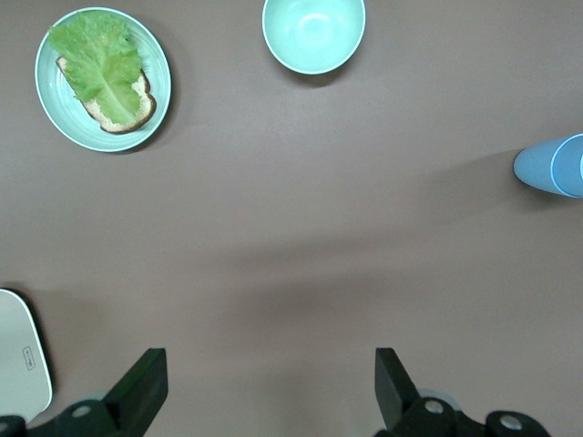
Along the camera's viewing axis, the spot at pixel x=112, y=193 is 56.0 centimetres out.
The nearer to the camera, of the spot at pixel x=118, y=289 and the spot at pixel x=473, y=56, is the spot at pixel x=473, y=56.
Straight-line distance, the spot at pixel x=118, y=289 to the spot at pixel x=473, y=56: 65.9 centimetres.
